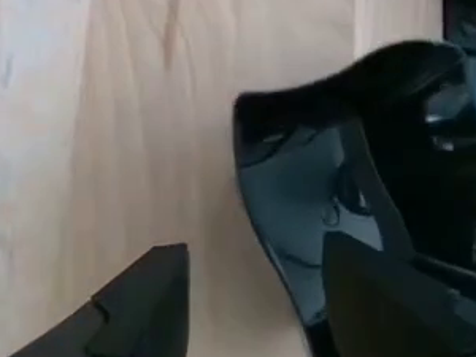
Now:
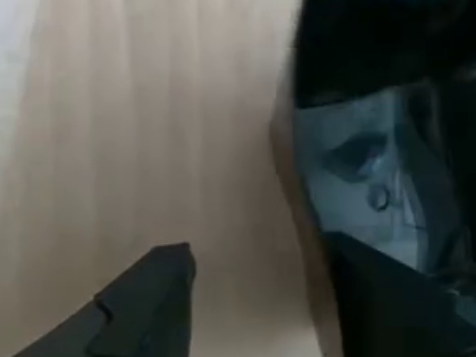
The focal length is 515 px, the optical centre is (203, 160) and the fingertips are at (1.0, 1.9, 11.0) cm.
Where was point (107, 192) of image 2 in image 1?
[133, 232]
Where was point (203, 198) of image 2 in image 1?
[204, 231]
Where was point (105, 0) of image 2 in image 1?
[125, 96]
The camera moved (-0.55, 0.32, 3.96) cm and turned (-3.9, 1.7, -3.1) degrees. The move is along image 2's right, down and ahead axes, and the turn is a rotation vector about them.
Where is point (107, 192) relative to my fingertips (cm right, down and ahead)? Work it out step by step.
Match in image 1: (133, 232)
Lens distortion: small
With the camera's turn undone = (133, 232) rotated by (3.9, -1.7, 3.1) degrees = (115, 193)
Disparity in x = 115 − 107 = 8 px, too small to triangulate
Depth ≈ 10.4 cm
Right of the camera = (x − centre x) × depth / focal length = (107 − 203) × 10.4 / 515 = -1.9 cm
Down from the camera = (y − centre y) × depth / focal length = (192 − 160) × 10.4 / 515 = 0.6 cm
Offset = (right, down, depth) − fingertips = (-1.9, 0.6, 10.4) − (1.0, 1.9, 11.0) = (-2.9, -1.3, -0.6) cm
Would the fingertips close on that exact spot? maybe
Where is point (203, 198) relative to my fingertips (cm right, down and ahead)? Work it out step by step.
Match in image 1: (204, 231)
Lens distortion: small, but the shift is too small to rely on once the turn is undone
Depth ≈ 11.3 cm
Right of the camera = (x − centre x) × depth / focal length = (203 − 203) × 11.3 / 515 = 0.0 cm
Down from the camera = (y − centre y) × depth / focal length = (198 − 160) × 11.3 / 515 = 0.8 cm
Offset = (right, down, depth) − fingertips = (0.0, 0.8, 11.3) − (1.0, 1.9, 11.0) = (-1.0, -1.1, 0.3) cm
Would the fingertips close on that exact spot? maybe
